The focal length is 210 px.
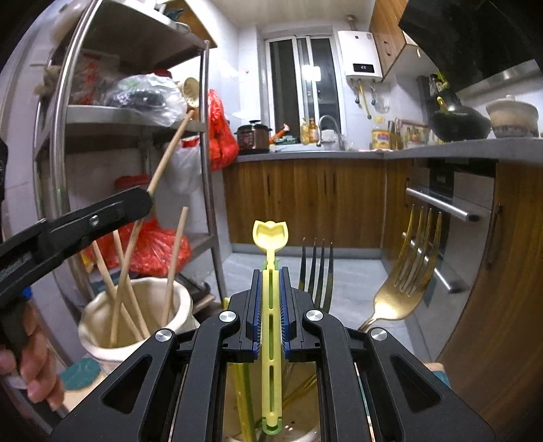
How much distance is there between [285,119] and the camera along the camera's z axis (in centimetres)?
197.9

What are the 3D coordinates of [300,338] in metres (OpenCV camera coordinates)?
(0.011, 0.043, 0.070)

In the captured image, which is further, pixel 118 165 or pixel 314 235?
pixel 314 235

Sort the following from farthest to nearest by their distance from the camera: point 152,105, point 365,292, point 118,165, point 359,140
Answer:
point 359,140 > point 365,292 > point 118,165 > point 152,105

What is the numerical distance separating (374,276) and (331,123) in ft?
4.660

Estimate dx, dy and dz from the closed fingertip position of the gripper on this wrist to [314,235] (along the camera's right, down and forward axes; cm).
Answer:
(31.5, 4.4, 139.7)

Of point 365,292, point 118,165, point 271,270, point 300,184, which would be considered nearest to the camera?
point 271,270

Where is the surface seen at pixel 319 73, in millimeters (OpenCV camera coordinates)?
(507, -1586, 1744)

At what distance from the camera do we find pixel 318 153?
1339 millimetres

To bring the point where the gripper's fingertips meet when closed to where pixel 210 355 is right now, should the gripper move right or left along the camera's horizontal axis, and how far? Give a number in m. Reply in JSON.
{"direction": "left", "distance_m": 0.021}

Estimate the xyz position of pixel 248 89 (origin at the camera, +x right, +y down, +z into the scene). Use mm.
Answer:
(-224, -1309, 1718)

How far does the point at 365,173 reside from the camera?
1.301m

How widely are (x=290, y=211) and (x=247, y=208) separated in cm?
33.3

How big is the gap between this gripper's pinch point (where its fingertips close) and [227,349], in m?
0.067

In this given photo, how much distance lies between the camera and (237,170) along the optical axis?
1.537m

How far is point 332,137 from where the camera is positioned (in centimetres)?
171.8

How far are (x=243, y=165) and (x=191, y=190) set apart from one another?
0.559 metres

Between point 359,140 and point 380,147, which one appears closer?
point 380,147

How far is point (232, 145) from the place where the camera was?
134.8 cm

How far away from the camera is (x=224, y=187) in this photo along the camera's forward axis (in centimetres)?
160.8

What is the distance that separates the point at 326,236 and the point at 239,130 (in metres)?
1.076

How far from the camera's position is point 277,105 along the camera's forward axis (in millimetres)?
1957

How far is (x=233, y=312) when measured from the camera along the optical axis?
80 millimetres

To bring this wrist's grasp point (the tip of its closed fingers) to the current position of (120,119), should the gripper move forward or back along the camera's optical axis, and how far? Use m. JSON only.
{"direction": "forward", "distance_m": 0.213}

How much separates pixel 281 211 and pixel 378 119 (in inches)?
45.92

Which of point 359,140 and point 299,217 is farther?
point 359,140

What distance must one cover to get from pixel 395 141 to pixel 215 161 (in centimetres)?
144.1
